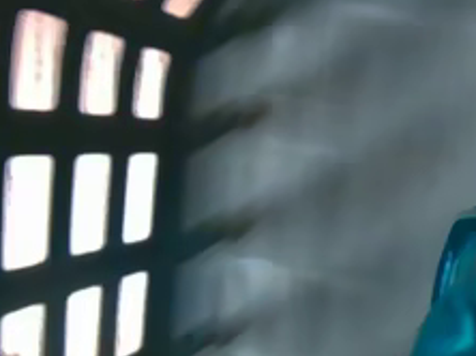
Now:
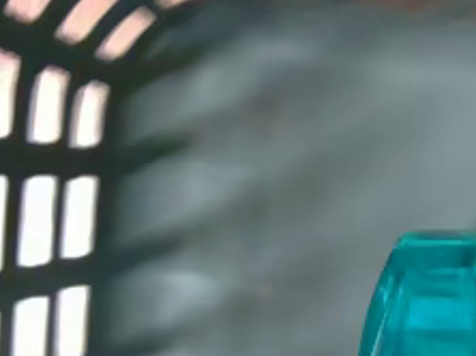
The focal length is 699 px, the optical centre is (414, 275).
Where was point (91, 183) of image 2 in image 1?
[152, 160]
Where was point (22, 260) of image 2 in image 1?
[74, 250]
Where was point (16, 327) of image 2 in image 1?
[68, 323]
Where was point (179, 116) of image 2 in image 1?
[250, 85]
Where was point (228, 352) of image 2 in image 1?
[299, 348]
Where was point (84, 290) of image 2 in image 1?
[145, 277]
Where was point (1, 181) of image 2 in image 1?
[47, 163]
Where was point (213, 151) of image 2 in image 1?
[287, 124]
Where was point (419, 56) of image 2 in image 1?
out of view
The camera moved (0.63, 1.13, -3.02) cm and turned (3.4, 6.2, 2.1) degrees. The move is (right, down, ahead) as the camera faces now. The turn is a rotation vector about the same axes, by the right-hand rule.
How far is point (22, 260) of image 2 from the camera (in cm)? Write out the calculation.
Same point in image 1: (74, 250)
Lens distortion: small
With the camera's turn undone = (74, 250) rotated by (-3.4, -6.2, -2.1) degrees = (-25, 306)
Shift in x = -25 - 22 = -47 px
Pixels from centre = -25 - 414 = -439 px
Depth = (focal length · move right - pixels from centre · move ahead) / shift = (699 · 0.63 - (-439) · (-3.02)) / (-47) = (440.37 - 1325.78) / (-47) = -885.41 / (-47) = 18.8 cm
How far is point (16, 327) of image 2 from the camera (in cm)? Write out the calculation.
Same point in image 1: (68, 323)
Lens distortion: too large to triangulate
Depth ≈ 19.5 cm
